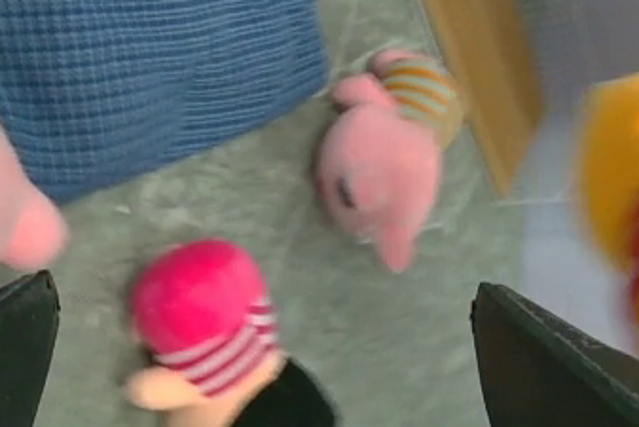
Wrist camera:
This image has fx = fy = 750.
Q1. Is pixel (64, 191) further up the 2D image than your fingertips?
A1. Yes.

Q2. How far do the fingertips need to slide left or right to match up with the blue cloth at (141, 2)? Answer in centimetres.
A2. 8.3 cm to the left.

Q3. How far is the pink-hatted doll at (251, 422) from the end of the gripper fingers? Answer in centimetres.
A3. Around 30.4 cm to the pink-hatted doll at (251, 422).

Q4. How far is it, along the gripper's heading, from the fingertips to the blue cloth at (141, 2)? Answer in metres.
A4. Approximately 0.270 m.

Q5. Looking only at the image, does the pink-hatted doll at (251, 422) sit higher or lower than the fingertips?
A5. The pink-hatted doll at (251, 422) is lower in the image.

